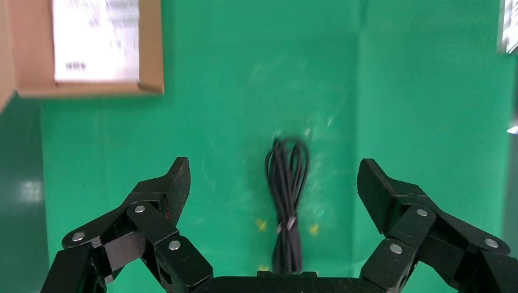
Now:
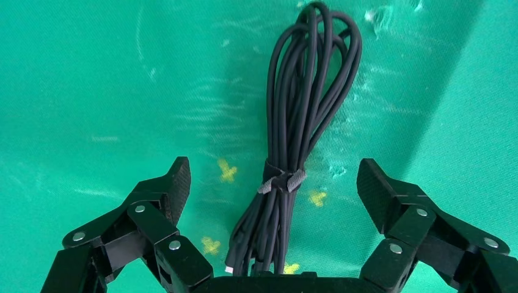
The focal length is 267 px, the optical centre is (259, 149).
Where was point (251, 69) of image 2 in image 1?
[253, 174]
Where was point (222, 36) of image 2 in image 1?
[235, 162]
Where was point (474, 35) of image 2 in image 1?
[359, 129]
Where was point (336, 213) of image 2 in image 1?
[324, 241]
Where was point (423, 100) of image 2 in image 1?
[347, 166]
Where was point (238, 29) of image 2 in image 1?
[242, 157]
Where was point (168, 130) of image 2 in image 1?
[220, 214]
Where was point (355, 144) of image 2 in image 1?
[319, 199]
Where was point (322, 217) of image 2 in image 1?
[317, 245]
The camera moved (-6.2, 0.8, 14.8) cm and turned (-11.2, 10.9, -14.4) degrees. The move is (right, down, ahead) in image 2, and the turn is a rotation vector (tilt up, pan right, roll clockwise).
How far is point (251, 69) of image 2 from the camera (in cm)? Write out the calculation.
In image 1: (253, 174)
Lens distortion: small
Without the rotation = (253, 174) rotated by (11.2, -10.9, 14.4) degrees = (202, 113)
Parallax in x = 202 - 251 = -49 px
Pixels from centre = 202 - 259 = -57 px
Depth = (focal length * move right - pixels from centre * move ahead) / parallax = (267 * (-6.2) - (-57) * 14.8) / (-49) = (-1655.4 - (-843.6)) / (-49) = -811.8 / (-49) = 16.6 cm
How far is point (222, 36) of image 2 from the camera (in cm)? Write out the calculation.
In image 1: (235, 162)
Lens distortion: small
Without the rotation = (235, 162) rotated by (11.2, -10.9, 14.4) degrees = (186, 96)
Parallax in y = 96 - 36 = 60 px
Pixels from centre = 96 - 149 = -53 px
Depth = (focal length * move down - pixels from centre * move ahead) / parallax = (267 * 0.8 - (-53) * 14.8) / 60 = (213.6 - (-784.4)) / 60 = 998 / 60 = 16.6 cm
